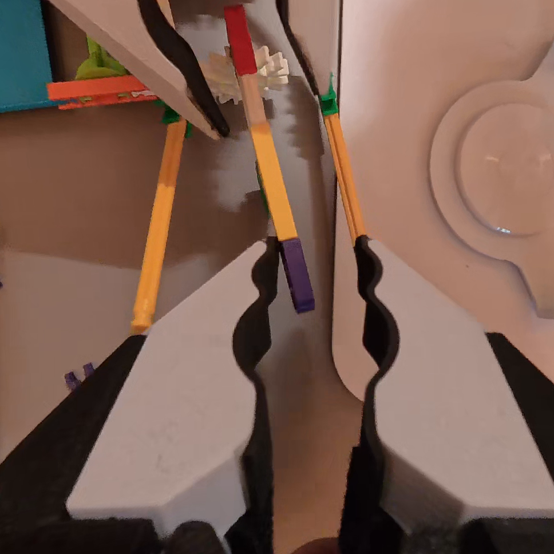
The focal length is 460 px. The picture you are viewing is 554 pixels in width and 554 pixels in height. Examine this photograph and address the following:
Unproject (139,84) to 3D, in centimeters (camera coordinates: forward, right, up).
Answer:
(18.3, -5.1, 7.3)

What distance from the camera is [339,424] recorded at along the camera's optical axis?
0.206 metres

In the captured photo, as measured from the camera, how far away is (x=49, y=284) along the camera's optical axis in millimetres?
199

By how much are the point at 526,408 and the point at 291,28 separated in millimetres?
105

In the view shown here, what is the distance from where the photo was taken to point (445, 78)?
0.700ft

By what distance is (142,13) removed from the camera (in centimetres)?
11.6

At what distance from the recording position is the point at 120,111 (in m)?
0.203

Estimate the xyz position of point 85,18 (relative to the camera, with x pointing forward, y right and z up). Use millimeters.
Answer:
(116, -45, 62)

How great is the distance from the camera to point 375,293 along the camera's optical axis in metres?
0.104

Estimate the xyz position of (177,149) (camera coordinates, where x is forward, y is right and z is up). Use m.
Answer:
(0.168, -0.034, 0.045)

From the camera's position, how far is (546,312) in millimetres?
205

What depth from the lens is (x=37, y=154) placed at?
0.200 m

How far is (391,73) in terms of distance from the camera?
211mm
